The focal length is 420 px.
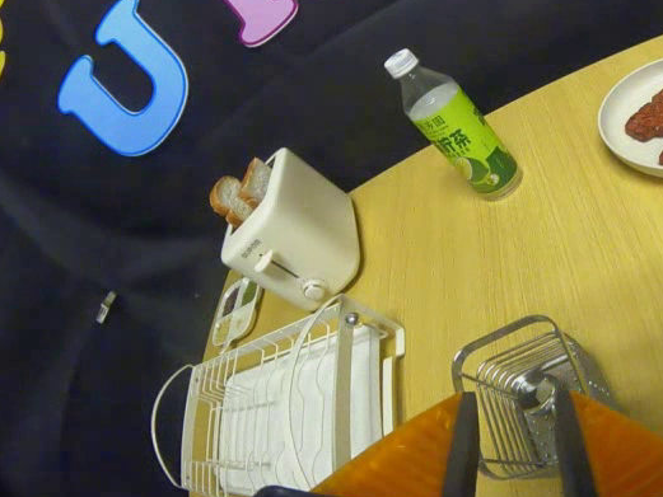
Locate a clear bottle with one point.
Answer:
(461, 131)

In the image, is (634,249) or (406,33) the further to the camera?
(406,33)

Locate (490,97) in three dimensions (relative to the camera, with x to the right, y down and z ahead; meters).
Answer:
(0.243, -0.289, 0.609)

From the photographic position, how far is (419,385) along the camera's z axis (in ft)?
1.241

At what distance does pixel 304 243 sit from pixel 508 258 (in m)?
0.253

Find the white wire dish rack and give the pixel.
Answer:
(368, 332)

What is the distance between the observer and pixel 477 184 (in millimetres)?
431

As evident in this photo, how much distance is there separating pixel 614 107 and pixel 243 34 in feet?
1.941

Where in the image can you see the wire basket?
[493,355]

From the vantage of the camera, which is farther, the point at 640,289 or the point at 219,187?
the point at 219,187

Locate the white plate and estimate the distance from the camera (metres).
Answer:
(658, 79), 0.322 metres

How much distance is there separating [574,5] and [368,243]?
528mm

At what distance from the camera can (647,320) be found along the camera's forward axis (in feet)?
0.758

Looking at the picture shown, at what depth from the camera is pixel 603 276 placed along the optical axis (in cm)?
28.3

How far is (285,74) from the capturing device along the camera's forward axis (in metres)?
0.662

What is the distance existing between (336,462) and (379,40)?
0.635m

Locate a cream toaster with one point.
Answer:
(298, 237)

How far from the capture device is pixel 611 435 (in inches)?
3.45

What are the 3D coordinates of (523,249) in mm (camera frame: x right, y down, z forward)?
(183, 2, 369)

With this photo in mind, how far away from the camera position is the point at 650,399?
19.9 centimetres

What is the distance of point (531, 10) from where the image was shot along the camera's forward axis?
48.6 centimetres

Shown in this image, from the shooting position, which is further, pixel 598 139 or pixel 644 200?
pixel 598 139
